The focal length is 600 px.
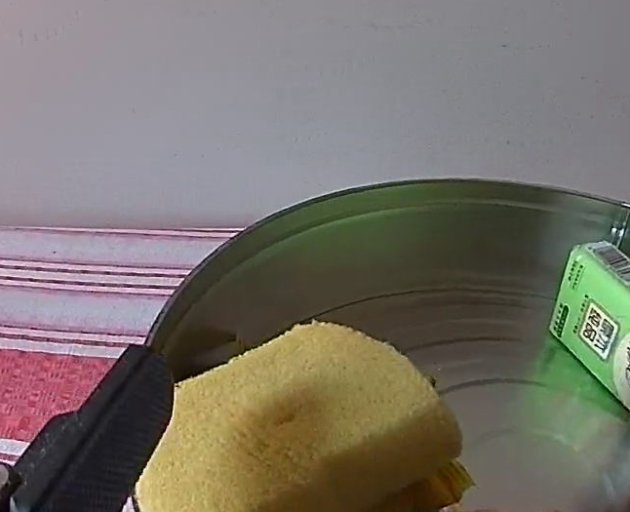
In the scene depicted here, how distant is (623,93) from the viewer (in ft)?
1.119

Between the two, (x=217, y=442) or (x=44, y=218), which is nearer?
(x=217, y=442)

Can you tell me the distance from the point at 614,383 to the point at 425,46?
20.4 centimetres

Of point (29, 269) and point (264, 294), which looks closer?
point (264, 294)

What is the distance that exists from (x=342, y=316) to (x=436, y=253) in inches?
2.15

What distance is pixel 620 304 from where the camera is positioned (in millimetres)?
230

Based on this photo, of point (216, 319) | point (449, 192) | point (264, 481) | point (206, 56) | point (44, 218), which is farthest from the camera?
point (44, 218)

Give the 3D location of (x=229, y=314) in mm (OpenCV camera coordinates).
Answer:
(-32, 22, 222)

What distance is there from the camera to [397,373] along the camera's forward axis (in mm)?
143

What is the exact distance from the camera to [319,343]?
153mm

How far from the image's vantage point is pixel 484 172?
1.194 feet

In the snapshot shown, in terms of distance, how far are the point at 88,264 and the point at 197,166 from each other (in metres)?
0.085

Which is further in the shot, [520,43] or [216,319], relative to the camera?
[520,43]

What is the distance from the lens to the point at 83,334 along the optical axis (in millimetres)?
275

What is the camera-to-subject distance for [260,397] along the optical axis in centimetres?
14.1

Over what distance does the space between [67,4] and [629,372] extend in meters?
0.328

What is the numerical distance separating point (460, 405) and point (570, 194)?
11.8 centimetres

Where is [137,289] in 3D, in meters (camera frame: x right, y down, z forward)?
(-0.094, 0.019, 0.307)

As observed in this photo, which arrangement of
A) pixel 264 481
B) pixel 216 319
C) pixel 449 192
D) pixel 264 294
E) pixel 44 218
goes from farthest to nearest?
pixel 44 218
pixel 449 192
pixel 264 294
pixel 216 319
pixel 264 481

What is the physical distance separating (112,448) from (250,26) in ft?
0.849

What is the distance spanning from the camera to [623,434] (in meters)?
0.226

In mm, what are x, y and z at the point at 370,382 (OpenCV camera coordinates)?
(13, 30, 141)

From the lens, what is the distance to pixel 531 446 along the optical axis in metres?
0.227
